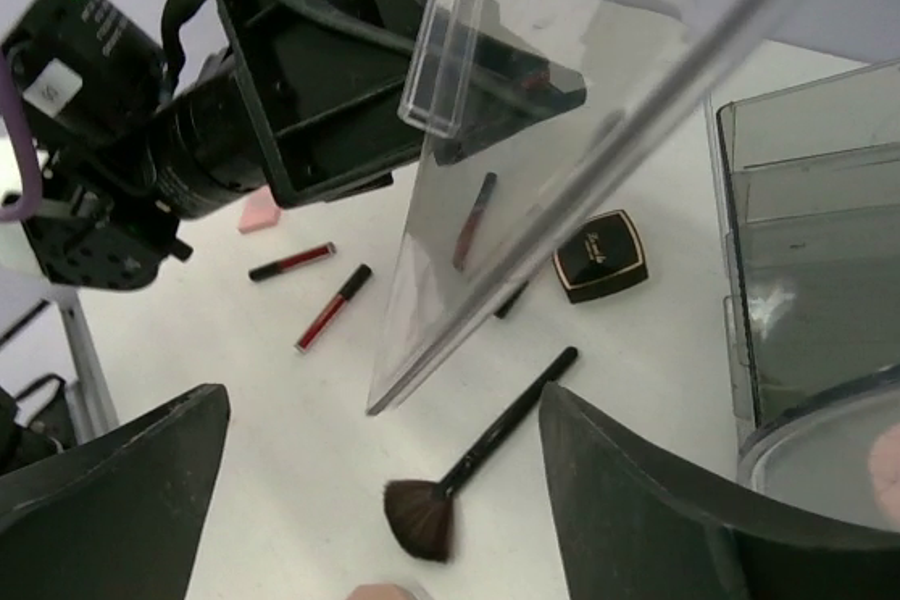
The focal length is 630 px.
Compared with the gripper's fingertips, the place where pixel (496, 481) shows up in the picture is lower.
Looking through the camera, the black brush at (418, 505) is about 452 millimeters away.
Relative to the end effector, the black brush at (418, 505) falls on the right.
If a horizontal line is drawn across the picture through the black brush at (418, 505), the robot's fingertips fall above it.
